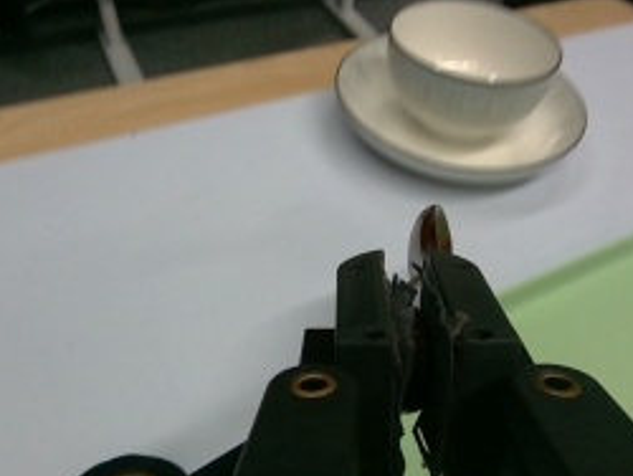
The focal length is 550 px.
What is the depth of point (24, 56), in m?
1.59
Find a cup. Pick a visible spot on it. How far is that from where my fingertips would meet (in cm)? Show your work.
Where the fingertips would meet: pixel (401, 291), depth ≈ 11.2 cm
Cup: pixel (472, 54), depth ≈ 40.3 cm
Forward = object depth - fingertip depth = 40.3 - 11.2 = 29.1 cm
Right of the fingertips ≈ 7.8 cm
Down from the fingertips ≈ -16.9 cm
Straight-line distance = sqrt(forward^2 + right^2 + down^2) = sqrt(29.1^2 + 7.8^2 + (-16.9)^2) = 34.5 cm
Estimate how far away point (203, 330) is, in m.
0.28
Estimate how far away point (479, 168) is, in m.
0.34
